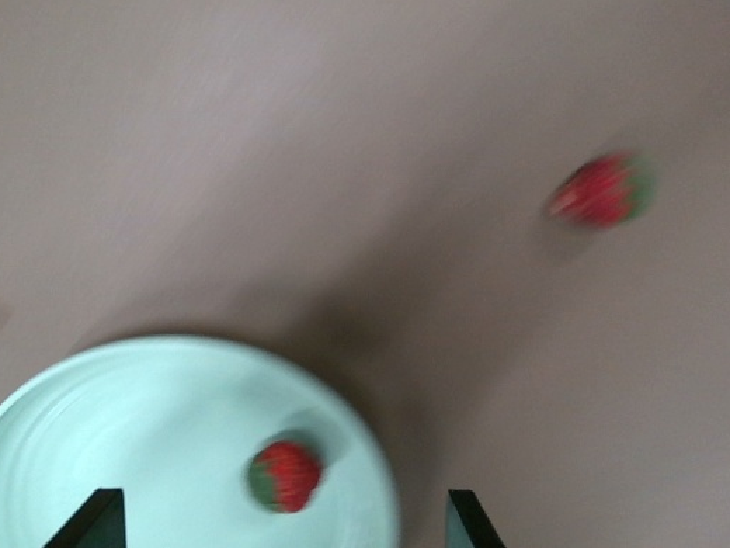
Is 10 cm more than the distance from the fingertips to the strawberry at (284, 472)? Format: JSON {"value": true}
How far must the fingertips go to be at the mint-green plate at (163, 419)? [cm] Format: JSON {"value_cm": 11.3}
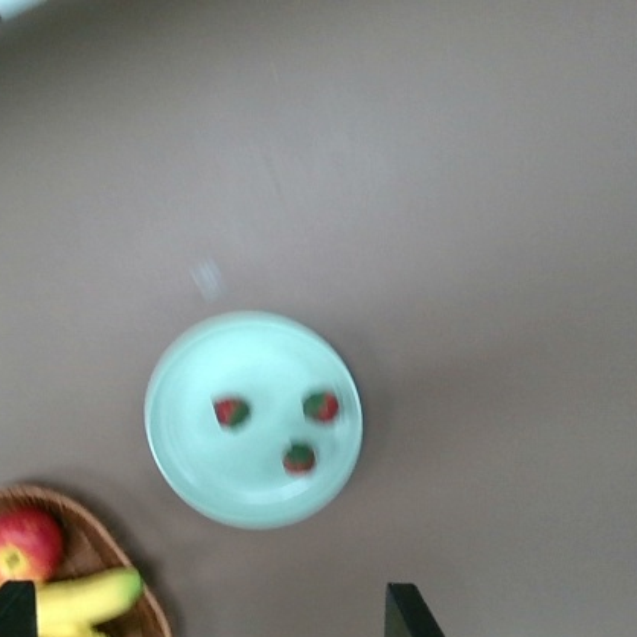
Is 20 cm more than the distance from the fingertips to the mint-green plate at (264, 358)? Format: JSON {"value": false}
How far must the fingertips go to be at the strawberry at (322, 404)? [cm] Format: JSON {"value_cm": 37.9}
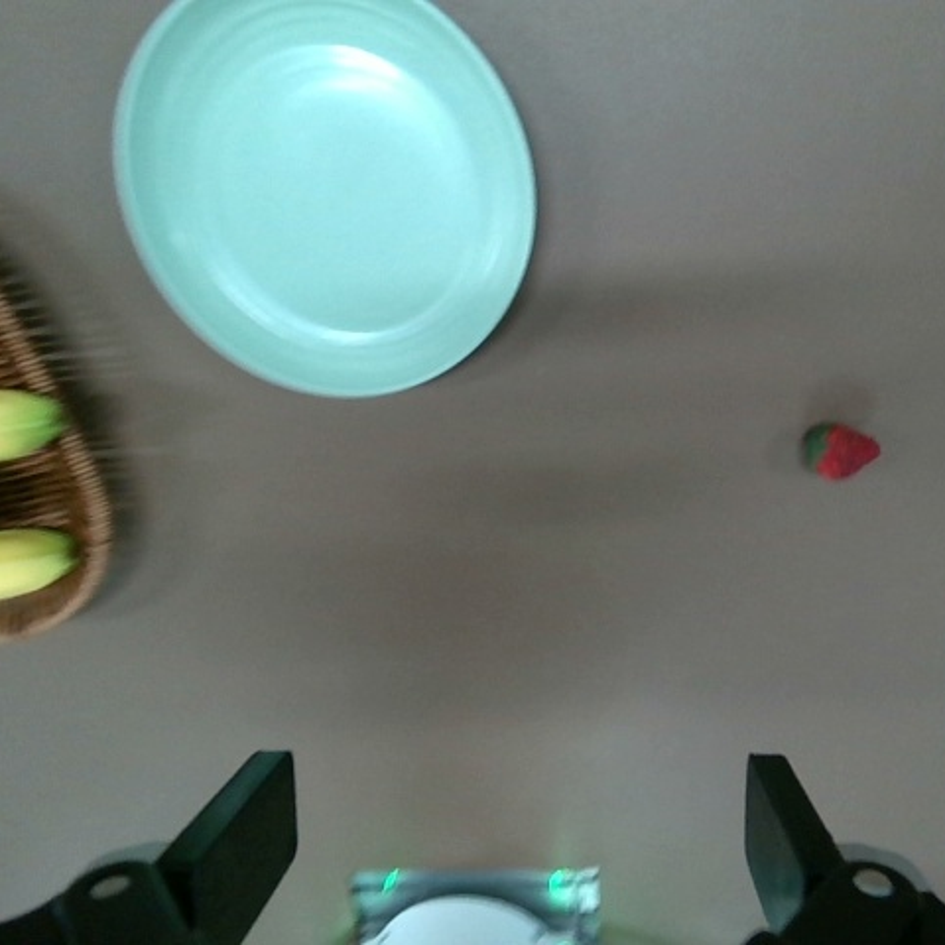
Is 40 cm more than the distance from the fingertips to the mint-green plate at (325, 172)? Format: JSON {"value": true}
